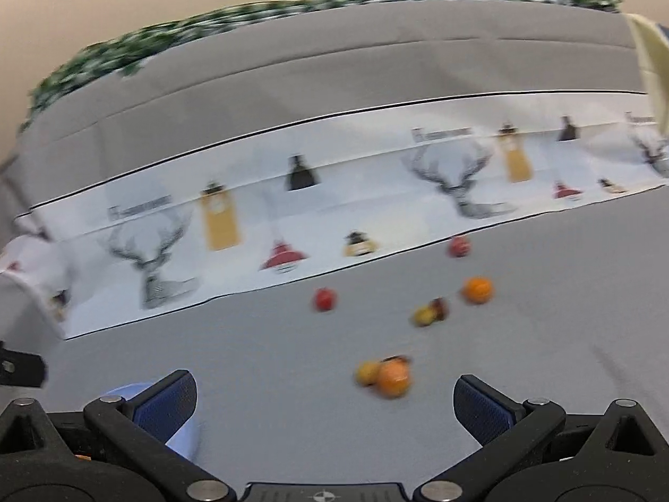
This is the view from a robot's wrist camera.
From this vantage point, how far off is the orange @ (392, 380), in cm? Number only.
40.2

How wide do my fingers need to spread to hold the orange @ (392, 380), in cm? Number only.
3.6

